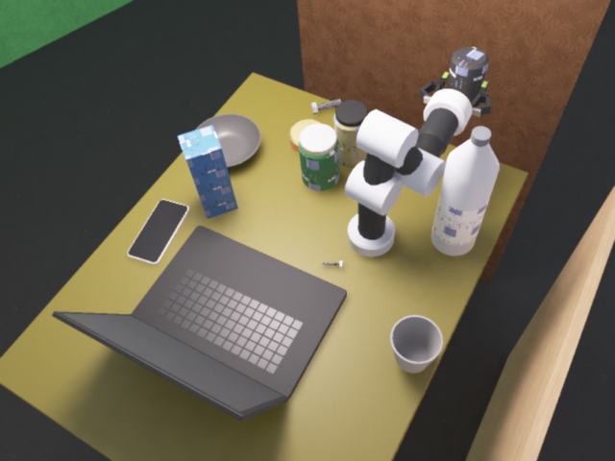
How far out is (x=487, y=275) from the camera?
2110 mm

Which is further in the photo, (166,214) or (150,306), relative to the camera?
(166,214)

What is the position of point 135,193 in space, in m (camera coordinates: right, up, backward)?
(-0.732, 0.158, -2.475)

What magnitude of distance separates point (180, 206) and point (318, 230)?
30.8 centimetres

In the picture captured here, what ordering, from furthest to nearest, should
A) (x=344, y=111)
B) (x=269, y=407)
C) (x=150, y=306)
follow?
(x=344, y=111) > (x=150, y=306) > (x=269, y=407)

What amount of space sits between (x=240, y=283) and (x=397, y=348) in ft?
1.076

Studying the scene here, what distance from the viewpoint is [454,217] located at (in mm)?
1062

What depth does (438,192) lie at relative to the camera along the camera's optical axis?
1.254 meters

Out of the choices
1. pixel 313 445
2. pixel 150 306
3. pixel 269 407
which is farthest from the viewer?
pixel 150 306

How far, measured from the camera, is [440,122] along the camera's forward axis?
3.542ft

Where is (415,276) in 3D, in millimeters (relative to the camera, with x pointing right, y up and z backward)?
(214, -90, -1146)

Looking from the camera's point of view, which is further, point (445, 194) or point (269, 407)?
point (445, 194)

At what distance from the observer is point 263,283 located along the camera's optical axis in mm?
1143

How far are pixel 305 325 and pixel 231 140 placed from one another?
51.0cm

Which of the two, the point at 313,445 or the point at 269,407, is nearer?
the point at 269,407

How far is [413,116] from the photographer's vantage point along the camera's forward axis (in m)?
1.686

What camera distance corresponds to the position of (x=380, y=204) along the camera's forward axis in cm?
102.0

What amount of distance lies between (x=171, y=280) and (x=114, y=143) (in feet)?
5.501

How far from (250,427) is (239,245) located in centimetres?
36.8

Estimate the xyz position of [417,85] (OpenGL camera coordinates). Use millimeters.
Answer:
(301, 396, -1587)

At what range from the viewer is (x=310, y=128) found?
3.937 feet

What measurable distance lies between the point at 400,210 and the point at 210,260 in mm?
411

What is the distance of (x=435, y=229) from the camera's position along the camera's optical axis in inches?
44.96
